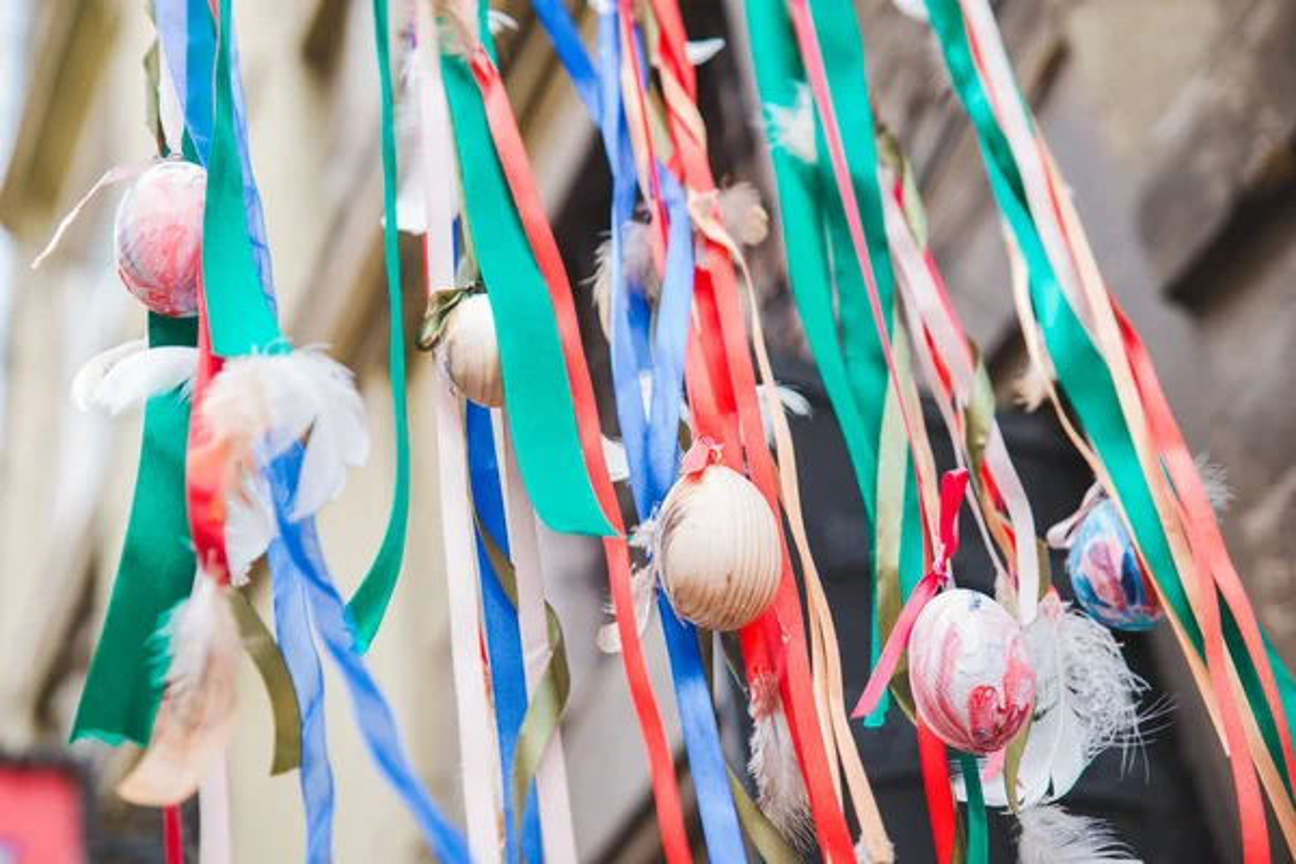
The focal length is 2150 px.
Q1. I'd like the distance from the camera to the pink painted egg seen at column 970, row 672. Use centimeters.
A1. 75.8

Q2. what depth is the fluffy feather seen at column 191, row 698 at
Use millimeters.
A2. 722

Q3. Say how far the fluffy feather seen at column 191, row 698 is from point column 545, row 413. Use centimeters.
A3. 17.6

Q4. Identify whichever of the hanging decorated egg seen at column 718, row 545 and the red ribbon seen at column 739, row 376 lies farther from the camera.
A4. red ribbon

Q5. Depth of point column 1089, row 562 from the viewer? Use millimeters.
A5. 949

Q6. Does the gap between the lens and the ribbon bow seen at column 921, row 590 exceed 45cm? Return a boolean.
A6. True

